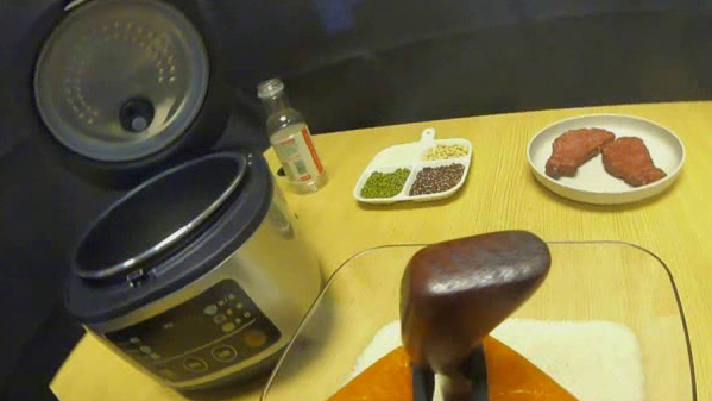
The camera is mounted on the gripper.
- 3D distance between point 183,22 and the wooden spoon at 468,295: 37.9 centimeters
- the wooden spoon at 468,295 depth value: 7.1 centimeters
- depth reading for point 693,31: 44.3 centimeters
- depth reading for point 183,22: 31.1 centimeters
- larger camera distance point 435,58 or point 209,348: Point 435,58
